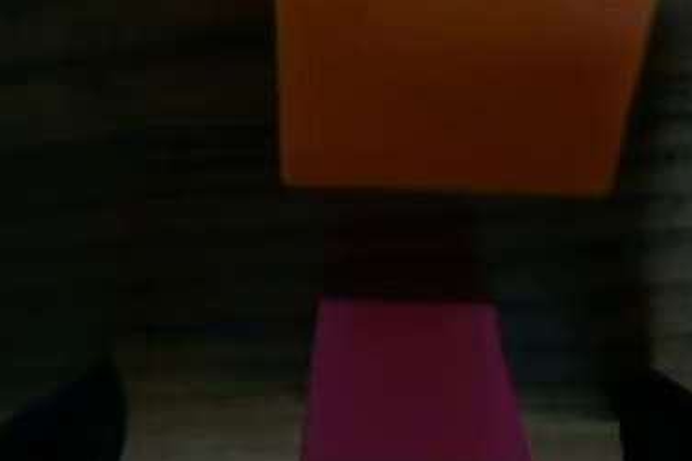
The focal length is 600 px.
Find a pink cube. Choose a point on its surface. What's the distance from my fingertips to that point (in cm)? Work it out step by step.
Where the fingertips would meet: at (371, 405), depth ≈ 9.6 cm
Pink cube: at (411, 402), depth ≈ 6.9 cm
Forward = object depth - fingertip depth = 6.9 - 9.6 = -2.7 cm
Right of the fingertips ≈ 0.5 cm
Down from the fingertips ≈ -1.0 cm
Straight-line distance = √(forward² + right² + down²) = √((-2.7)² + 0.5² + (-1.0)²) = 2.9 cm
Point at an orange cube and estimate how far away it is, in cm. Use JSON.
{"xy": [459, 15], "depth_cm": 3.8}
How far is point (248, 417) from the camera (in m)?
0.10
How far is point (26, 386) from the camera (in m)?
0.10
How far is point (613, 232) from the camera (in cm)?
8.0
